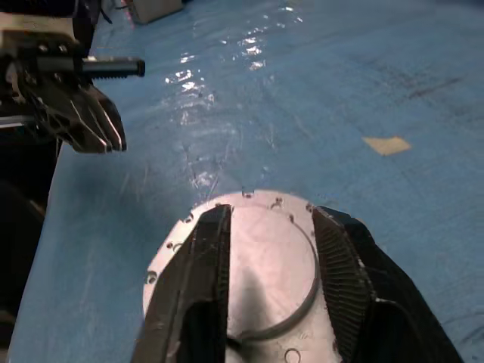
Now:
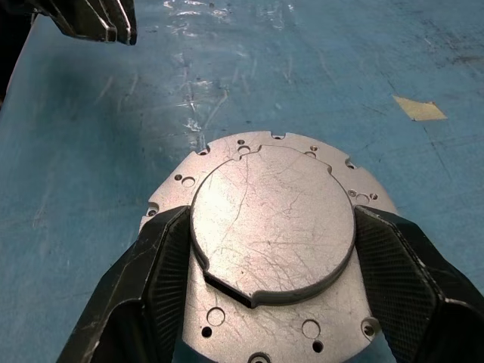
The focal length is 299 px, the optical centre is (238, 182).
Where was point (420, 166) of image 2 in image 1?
[394, 195]
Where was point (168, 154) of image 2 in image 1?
hidden
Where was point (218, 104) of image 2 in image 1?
[216, 177]
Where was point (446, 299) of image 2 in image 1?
on the gripper
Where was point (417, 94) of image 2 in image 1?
[383, 132]
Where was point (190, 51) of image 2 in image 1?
[188, 137]
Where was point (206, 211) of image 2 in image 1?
hidden
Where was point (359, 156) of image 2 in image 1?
[340, 198]
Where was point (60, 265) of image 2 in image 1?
[105, 338]
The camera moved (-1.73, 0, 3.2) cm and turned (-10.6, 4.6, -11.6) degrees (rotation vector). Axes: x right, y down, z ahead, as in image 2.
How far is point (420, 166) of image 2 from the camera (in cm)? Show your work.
In image 1: (394, 195)
Lens distortion: small
Corrected for the turn = (394, 195) rotated by (10.6, -4.6, 11.6) degrees = (365, 168)
Shift in x = 365 - 420 = -55 px
Pixels from centre = 365 - 238 = 127 px
Depth = (focal length * move right - pixels from centre * move ahead) / shift = (299 * (-1.73) - 127 * 3.2) / (-55) = (-517.27 - 406.4) / (-55) = -923.67 / (-55) = 16.8 cm
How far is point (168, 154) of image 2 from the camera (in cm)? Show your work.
In image 1: hidden, so can't triangulate
Depth by eye ~ 17.6 cm
